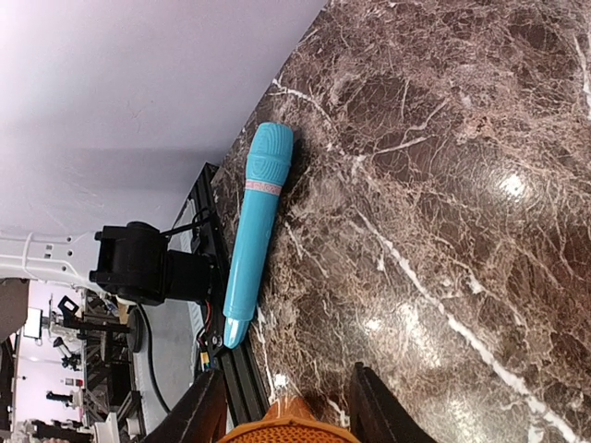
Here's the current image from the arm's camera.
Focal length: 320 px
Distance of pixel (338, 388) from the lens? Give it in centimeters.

The camera is separated from pixel (338, 388) by 21.4 centimeters.

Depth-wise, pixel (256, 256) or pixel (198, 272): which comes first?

Weighing pixel (256, 256) against pixel (198, 272) for camera distance, the nearer is pixel (256, 256).

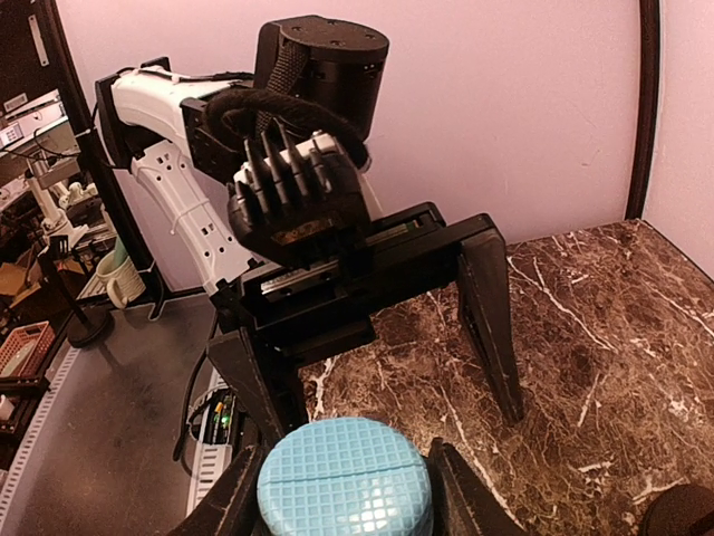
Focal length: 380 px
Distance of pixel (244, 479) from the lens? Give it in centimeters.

The camera is separated from pixel (244, 479) by 7.3 centimeters.

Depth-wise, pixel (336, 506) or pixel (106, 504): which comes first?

Weighing pixel (336, 506) against pixel (106, 504) for camera distance, the nearer is pixel (336, 506).

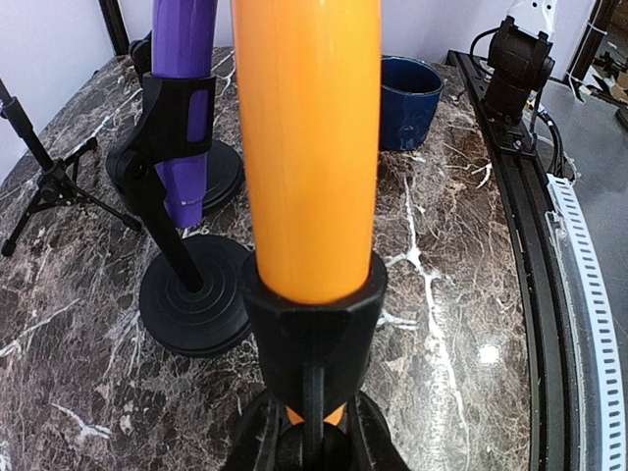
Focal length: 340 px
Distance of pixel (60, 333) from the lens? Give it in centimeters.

The camera is separated from pixel (60, 333) by 25.4 centimeters.

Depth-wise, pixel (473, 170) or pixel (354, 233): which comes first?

Weighing pixel (473, 170) against pixel (354, 233) for camera distance, the nearer is pixel (354, 233).

